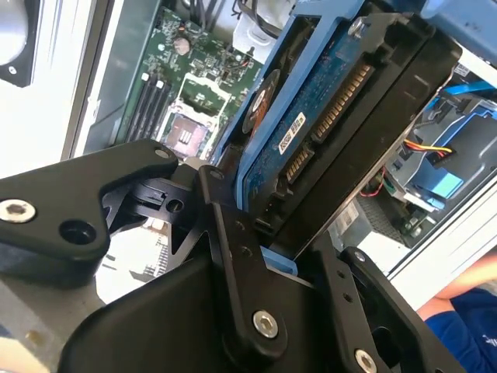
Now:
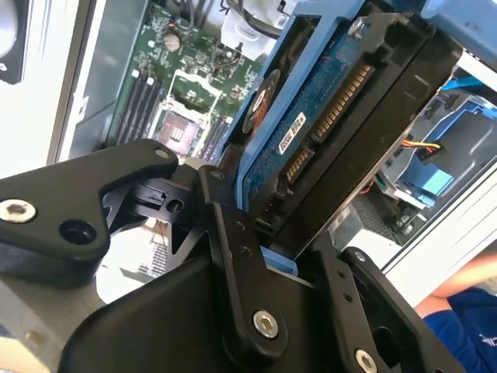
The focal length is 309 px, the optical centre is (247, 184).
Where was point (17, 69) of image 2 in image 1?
[27, 72]
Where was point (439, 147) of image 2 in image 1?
[451, 151]
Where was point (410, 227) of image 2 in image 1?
[419, 229]
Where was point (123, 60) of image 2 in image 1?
[133, 63]
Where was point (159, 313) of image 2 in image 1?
on the gripper
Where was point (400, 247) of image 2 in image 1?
[409, 249]
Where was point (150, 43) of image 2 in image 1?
[160, 46]
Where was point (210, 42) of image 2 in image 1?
[220, 45]
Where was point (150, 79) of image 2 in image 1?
[159, 82]
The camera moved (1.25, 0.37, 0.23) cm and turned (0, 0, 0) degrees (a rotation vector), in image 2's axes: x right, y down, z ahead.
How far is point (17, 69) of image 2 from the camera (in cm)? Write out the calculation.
Same point in image 1: (27, 72)
Lens distortion: small
Without the rotation = (27, 72) rotated by (0, 0, 0) degrees = (27, 72)
Shift in x = 27 − 17 = 10 px
Pixels from centre = 27 − 247 = -220 px
Depth = (focal length × move right − pixels from centre × move ahead) / shift = (309 × 1.25 − (-220) × 0.23) / 10 = (386.25 − (-50.6)) / 10 = 436.85 / 10 = 43.7 cm
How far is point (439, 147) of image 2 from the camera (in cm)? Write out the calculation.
Same point in image 1: (451, 151)
Lens distortion: small
Without the rotation = (451, 151) rotated by (0, 0, 0) degrees = (451, 151)
Shift in x = 451 − 439 = 12 px
Pixels from centre = 451 − 247 = 204 px
Depth = (focal length × move right − pixels from centre × move ahead) / shift = (309 × 1.25 − 204 × 0.23) / 12 = (386.25 − 46.92) / 12 = 339.33 / 12 = 28.3 cm
